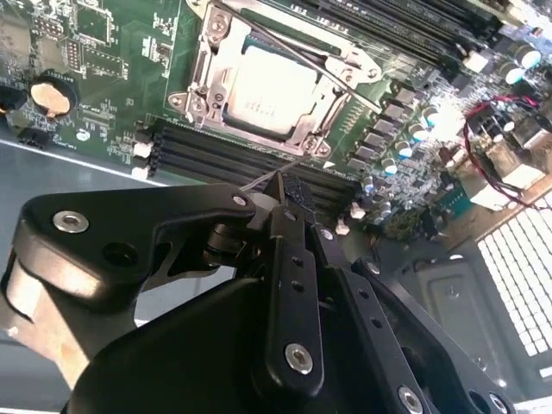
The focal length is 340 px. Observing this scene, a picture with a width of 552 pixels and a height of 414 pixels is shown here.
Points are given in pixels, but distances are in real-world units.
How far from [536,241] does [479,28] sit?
12.1 cm

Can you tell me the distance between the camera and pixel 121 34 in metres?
0.168

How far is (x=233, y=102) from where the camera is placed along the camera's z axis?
186mm

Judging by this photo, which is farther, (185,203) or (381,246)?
(381,246)

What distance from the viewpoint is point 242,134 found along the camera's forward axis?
0.209 m

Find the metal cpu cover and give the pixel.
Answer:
(323, 129)

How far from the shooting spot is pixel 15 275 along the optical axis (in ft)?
0.225

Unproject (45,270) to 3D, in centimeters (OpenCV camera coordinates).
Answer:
(-4.4, 1.2, 6.4)

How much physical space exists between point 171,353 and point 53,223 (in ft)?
0.113

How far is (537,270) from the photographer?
0.187 metres

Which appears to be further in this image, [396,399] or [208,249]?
[208,249]

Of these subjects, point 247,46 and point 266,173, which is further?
point 266,173

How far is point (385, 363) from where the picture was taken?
0.227 feet

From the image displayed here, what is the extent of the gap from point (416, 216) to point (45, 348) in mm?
251

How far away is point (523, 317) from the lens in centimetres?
18.8

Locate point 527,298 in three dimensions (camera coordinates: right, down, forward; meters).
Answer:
(0.140, 0.052, 0.188)

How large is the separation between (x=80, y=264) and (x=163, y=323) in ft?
0.061

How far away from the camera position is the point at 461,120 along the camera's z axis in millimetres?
200
